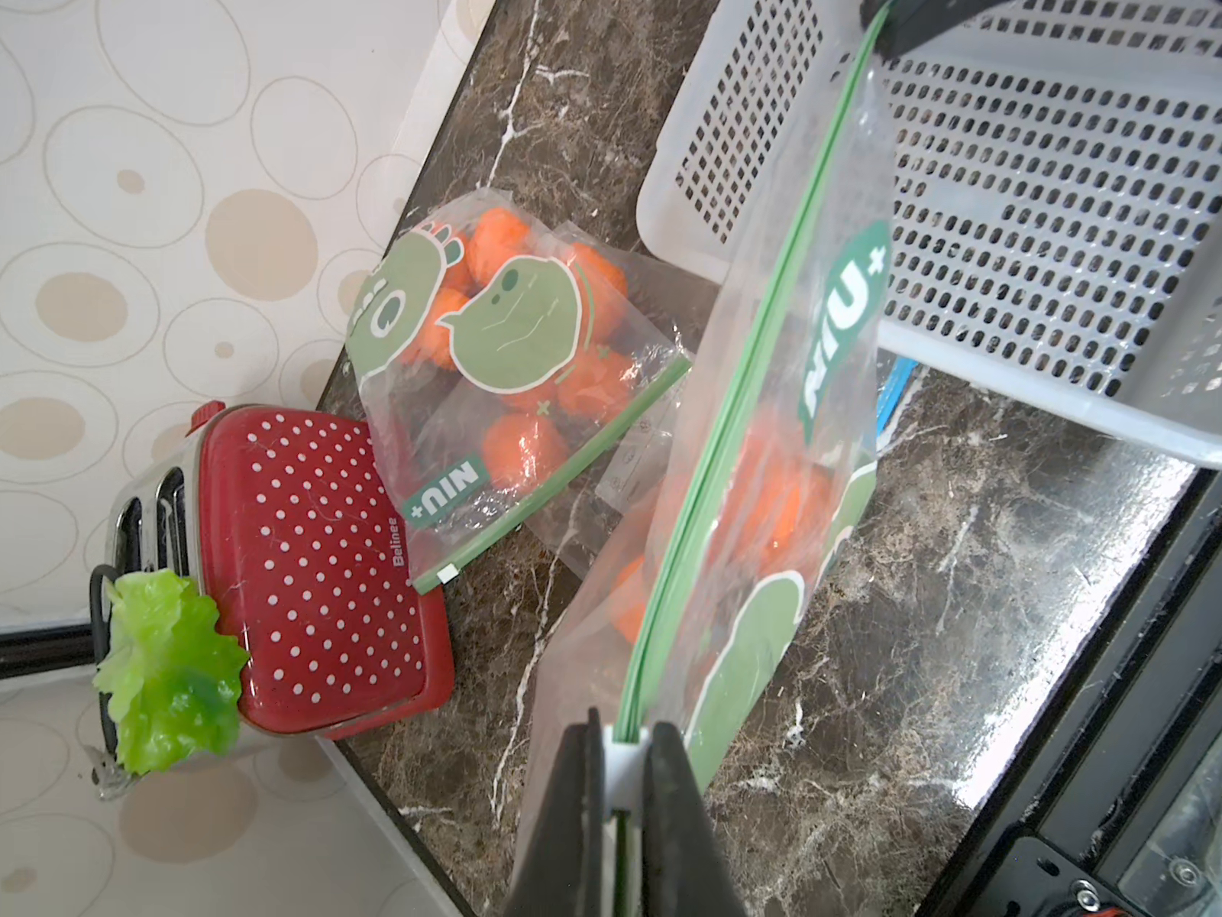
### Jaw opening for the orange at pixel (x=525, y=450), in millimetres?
Roughly 59 millimetres.

